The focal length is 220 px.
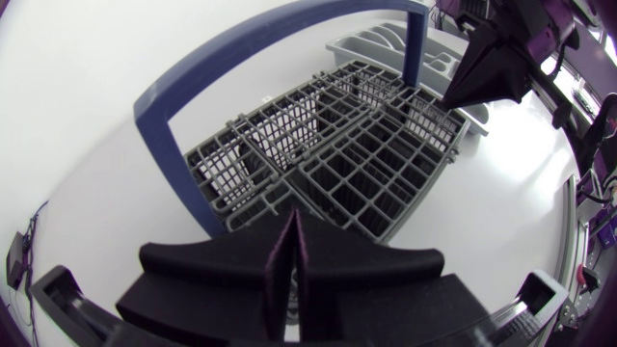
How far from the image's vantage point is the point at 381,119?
0.550ft

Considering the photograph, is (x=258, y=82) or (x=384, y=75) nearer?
(x=384, y=75)

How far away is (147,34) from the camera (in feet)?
1.205

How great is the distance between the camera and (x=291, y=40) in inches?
23.26

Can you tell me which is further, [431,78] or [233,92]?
[233,92]

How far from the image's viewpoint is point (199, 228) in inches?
9.75

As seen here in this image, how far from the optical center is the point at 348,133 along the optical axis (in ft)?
0.529

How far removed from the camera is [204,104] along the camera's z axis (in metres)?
0.417

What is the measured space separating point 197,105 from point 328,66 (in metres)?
0.299

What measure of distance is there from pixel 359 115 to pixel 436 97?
0.082 metres

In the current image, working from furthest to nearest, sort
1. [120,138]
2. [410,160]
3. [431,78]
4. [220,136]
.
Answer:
[120,138] → [431,78] → [220,136] → [410,160]

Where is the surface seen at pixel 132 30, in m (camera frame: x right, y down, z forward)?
(-0.388, -0.295, 0.331)

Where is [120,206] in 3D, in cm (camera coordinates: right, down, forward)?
(-30.8, 8.5, 27.5)

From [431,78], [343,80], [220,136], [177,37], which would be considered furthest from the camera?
[177,37]

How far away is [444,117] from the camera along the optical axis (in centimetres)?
15.8

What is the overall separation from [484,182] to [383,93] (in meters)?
0.229

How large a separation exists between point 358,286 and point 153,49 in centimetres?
59.5

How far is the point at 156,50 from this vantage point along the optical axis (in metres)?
0.409

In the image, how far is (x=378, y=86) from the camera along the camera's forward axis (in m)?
0.186

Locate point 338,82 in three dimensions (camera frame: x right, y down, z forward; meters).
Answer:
(0.036, -0.069, 0.192)

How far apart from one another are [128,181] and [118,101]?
255 mm

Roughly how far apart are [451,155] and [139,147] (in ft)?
1.631

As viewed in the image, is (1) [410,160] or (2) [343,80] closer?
(1) [410,160]
